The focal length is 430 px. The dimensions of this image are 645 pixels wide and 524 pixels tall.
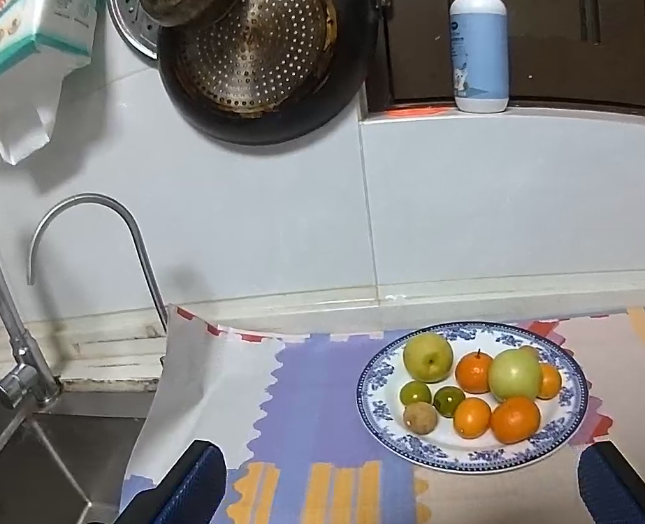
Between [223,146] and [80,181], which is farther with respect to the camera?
[80,181]

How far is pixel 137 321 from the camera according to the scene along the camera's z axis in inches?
21.92

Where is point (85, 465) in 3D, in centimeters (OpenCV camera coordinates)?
(-29.0, 21.9, 40.7)

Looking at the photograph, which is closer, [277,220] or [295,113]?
[295,113]

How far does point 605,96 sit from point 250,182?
439mm

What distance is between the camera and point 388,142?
16.87 inches

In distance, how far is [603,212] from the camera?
414 millimetres

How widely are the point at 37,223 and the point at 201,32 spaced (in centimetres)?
36.8

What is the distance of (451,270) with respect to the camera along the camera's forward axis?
472 millimetres

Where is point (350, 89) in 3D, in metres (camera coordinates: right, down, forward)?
(0.022, -0.170, 0.398)

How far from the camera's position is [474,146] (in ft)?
1.363

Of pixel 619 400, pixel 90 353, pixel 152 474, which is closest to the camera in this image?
pixel 619 400

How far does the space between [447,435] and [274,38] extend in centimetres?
38.9

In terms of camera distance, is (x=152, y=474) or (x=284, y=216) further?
(x=284, y=216)

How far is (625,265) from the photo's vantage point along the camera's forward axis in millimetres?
431

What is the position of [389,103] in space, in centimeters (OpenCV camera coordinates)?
(7.2, -18.7, 47.6)

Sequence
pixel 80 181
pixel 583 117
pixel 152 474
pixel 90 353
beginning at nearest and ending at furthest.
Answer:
1. pixel 152 474
2. pixel 583 117
3. pixel 80 181
4. pixel 90 353

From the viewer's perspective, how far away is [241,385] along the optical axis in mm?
458

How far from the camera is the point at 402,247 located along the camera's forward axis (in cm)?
47.1

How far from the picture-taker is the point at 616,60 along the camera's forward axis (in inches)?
15.76

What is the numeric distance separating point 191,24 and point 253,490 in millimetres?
421

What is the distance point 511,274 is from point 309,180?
253 mm

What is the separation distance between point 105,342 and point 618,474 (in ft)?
2.096
